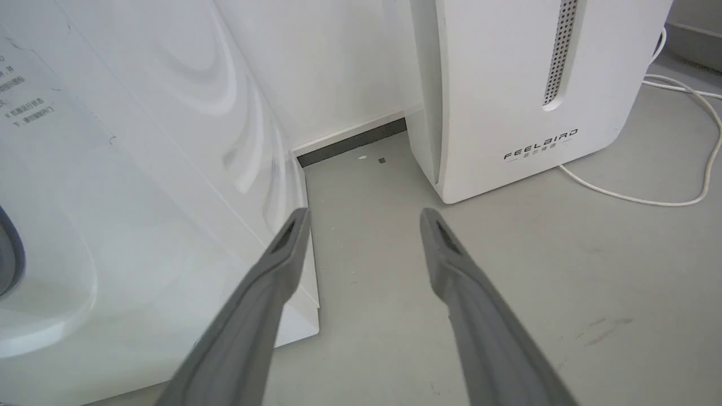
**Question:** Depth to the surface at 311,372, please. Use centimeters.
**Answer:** 44.9 cm

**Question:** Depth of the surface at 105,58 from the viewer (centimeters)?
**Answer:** 19.5 cm

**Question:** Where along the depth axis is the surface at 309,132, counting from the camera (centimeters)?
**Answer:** 77.9 cm

